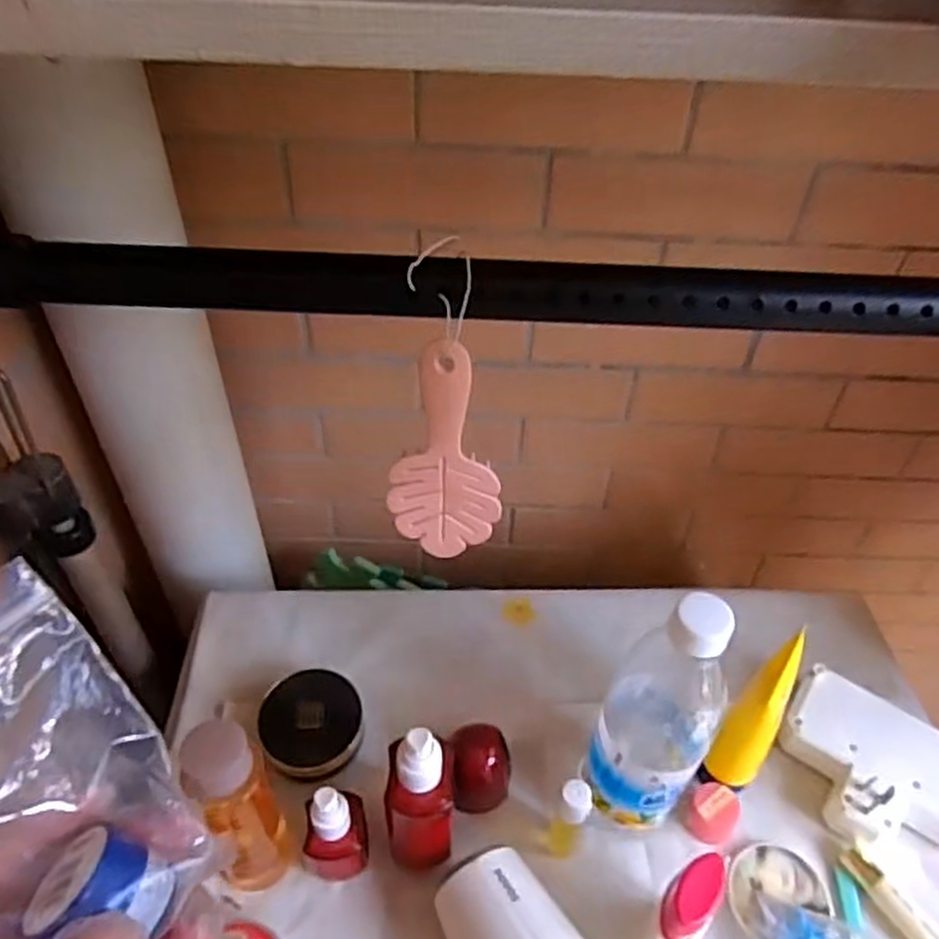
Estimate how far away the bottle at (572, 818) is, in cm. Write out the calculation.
Edge pixels: (583, 780), (556, 857)
Actual size ≈ 5.2 cm
Size in the image = √((583 − 556)² + (857 − 780)²) = 82 px
Focal length ≈ 760 px
Depth = focal length × actual size / size in the image = 760 × 5.2 / 82 = 48.2 cm
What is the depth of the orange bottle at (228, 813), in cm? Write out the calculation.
Edge pixels: (200, 723), (275, 883)
Actual size ≈ 10.7 cm
Size in the image = √((275 − 200)² + (883 − 723)²) = 177 px
Depth = focal length × actual size / size in the image = 760 × 10.7 / 177 = 45.9 cm
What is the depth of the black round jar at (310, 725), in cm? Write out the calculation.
Edge pixels: (310, 668), (310, 781)
Actual size ≈ 8.3 cm
Size in the image = 781 − 668 = 113 px
Depth = focal length × actual size / size in the image = 760 × 8.3 / 113 = 55.8 cm
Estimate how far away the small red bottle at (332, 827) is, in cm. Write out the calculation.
Edge pixels: (333, 787), (333, 881)
Actual size ≈ 5.8 cm
Size in the image = 881 − 787 = 94 px
Depth = focal length × actual size / size in the image = 760 × 5.8 / 94 = 46.9 cm
